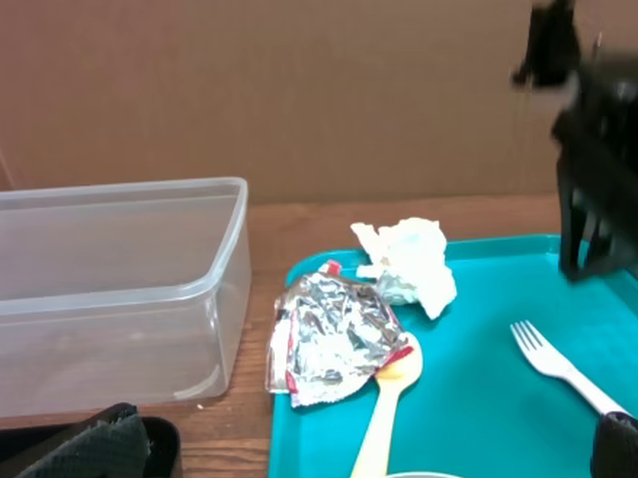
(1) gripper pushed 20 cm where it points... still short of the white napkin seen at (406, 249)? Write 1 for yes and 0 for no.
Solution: 1
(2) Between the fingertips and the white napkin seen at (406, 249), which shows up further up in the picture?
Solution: The white napkin seen at (406, 249).
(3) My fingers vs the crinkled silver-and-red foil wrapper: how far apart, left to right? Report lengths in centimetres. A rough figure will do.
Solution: 2 cm to the left.
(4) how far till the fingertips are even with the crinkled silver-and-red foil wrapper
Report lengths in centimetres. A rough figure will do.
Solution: Approximately 19 cm.
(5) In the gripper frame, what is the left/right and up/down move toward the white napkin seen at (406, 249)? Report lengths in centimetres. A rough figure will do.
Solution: 3 cm to the right, then 9 cm down.
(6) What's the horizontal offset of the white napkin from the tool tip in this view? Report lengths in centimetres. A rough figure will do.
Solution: 3 cm to the right.
